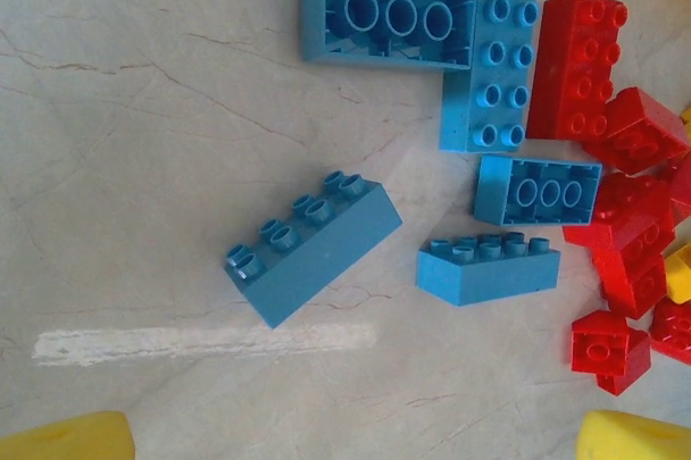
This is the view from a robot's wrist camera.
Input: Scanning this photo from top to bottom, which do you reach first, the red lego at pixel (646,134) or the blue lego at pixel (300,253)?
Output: the red lego
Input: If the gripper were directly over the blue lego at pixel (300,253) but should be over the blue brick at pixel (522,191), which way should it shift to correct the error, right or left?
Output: right
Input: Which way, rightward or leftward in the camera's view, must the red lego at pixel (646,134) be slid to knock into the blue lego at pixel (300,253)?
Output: leftward
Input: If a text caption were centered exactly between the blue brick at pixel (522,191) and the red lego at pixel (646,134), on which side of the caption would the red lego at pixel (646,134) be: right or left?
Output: right
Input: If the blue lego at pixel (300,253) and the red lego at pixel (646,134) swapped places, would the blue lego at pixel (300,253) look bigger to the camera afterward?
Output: no
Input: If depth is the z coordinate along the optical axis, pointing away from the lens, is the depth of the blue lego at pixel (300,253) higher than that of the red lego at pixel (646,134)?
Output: no
